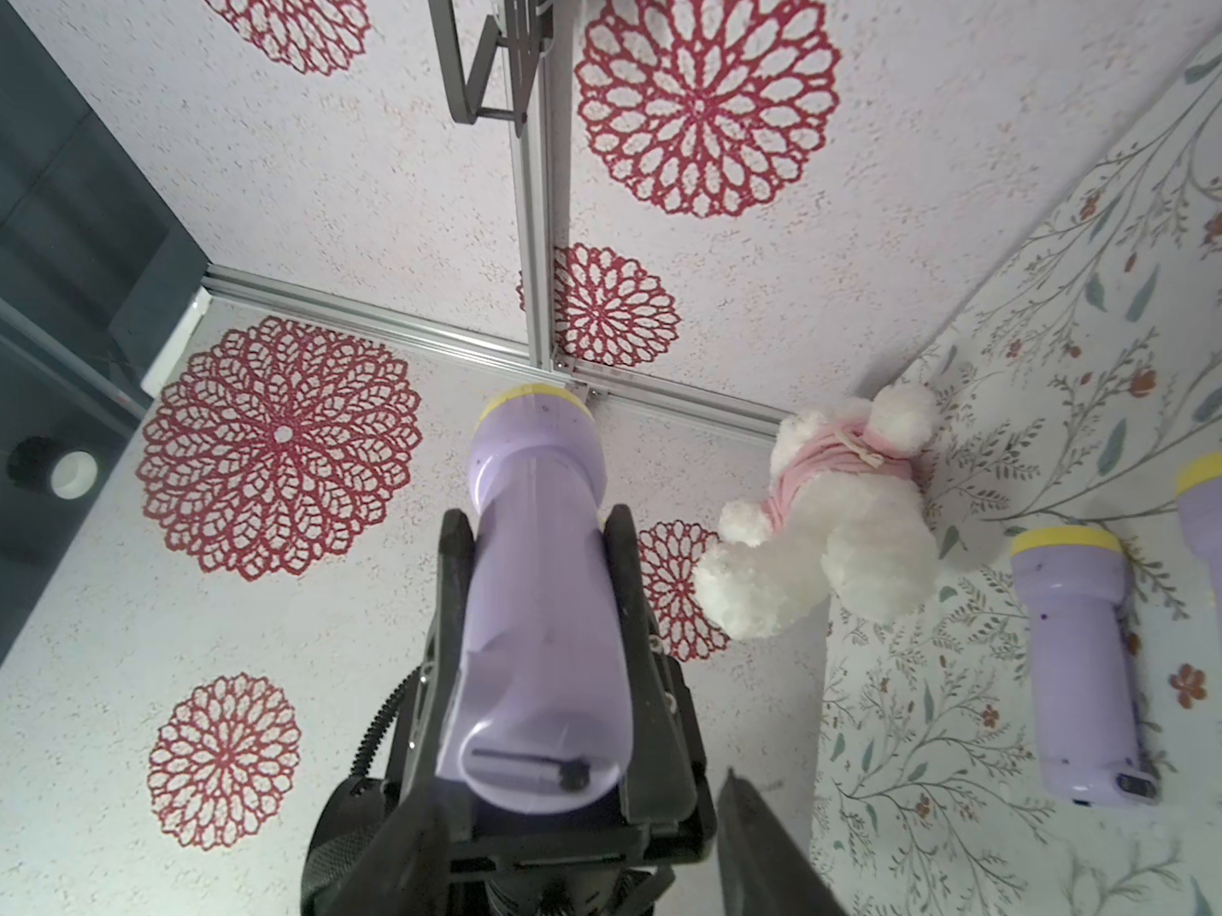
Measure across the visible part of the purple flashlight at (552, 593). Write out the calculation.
True size: about 10.9 cm
Opposite edges: (528, 812), (574, 395)
Size in pixels = sqrt((574 - 528)^2 + (812 - 395)^2) = 420 px
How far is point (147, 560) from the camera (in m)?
0.724
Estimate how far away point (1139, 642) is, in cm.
27.7
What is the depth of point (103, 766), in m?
0.643
